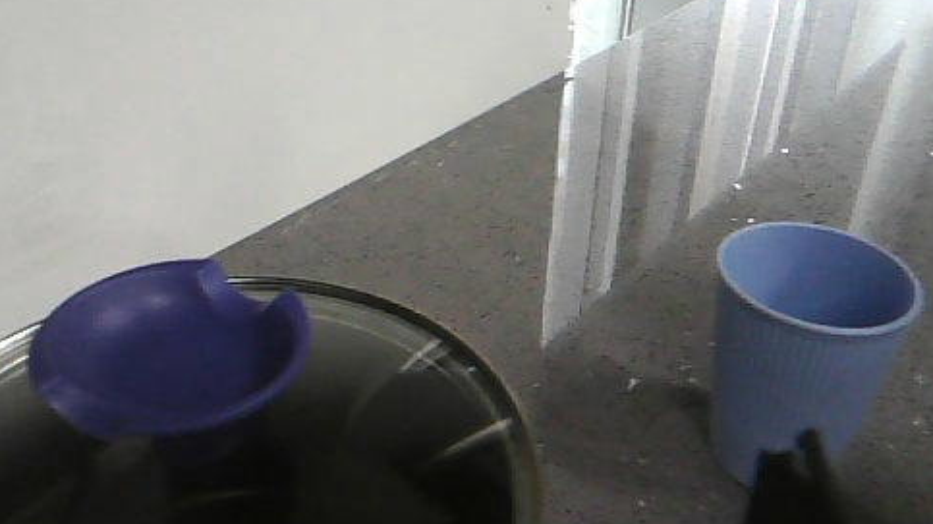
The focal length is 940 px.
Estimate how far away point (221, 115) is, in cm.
54.7
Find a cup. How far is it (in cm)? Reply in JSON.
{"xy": [808, 337], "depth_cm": 38.5}
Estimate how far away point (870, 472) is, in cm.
44.8
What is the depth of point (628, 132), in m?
0.739
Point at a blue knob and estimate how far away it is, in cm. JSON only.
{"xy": [172, 341], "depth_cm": 23.3}
